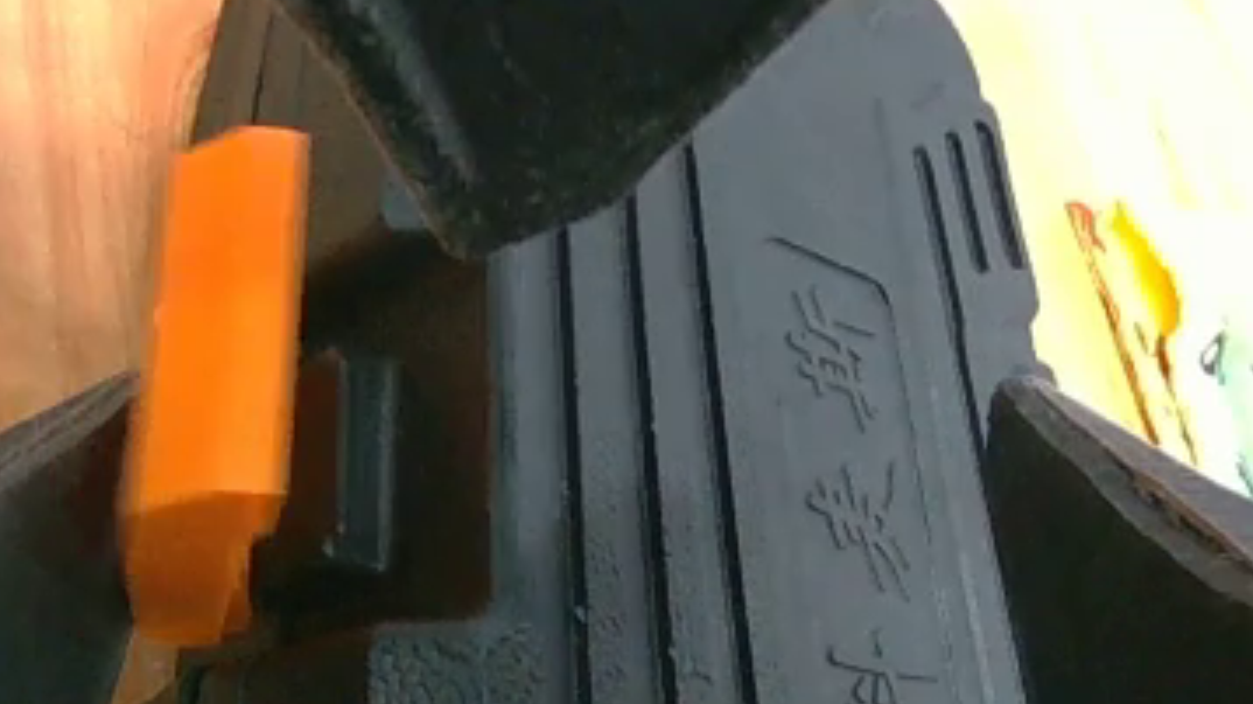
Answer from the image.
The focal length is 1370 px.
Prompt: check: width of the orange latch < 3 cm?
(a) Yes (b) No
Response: (a)

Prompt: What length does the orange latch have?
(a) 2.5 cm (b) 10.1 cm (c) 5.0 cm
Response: (c)

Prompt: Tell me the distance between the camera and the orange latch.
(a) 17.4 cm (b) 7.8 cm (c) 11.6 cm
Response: (c)

